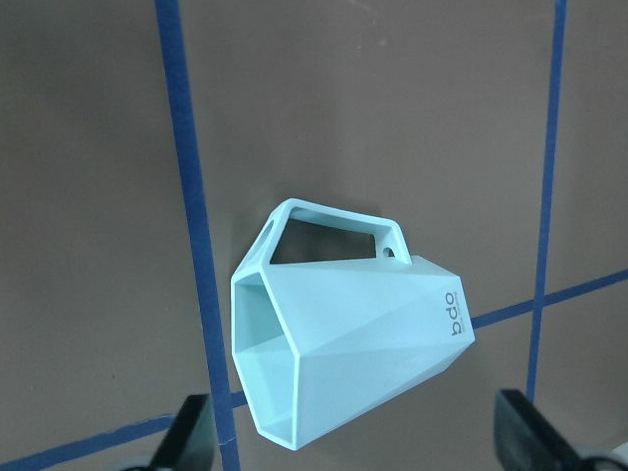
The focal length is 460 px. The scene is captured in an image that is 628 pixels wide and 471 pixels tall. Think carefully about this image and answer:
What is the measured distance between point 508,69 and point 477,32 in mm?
34

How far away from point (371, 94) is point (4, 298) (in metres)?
0.198

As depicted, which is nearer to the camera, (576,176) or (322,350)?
(322,350)

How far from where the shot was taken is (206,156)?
0.216m

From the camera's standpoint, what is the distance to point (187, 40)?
0.203m

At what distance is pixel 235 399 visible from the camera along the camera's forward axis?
251mm

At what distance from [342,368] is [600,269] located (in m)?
0.296

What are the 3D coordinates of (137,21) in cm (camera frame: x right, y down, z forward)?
(-7.4, -9.0, 19.3)

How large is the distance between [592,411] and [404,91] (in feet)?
1.171

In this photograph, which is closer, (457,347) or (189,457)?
(189,457)

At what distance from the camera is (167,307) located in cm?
22.4

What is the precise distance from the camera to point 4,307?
194 millimetres

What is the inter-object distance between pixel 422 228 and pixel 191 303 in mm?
143

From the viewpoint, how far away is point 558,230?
341 mm

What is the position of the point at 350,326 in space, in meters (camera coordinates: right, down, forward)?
(0.015, 0.037, 0.188)

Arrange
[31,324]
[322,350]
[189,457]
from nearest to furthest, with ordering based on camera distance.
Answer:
[189,457]
[322,350]
[31,324]

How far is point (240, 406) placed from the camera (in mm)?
253

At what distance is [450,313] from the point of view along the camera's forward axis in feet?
0.725

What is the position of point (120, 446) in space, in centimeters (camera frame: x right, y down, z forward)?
(-9.6, 10.5, 22.9)

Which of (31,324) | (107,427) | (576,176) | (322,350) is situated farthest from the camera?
(576,176)

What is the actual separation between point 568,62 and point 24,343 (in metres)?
0.354

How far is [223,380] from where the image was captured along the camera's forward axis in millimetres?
245
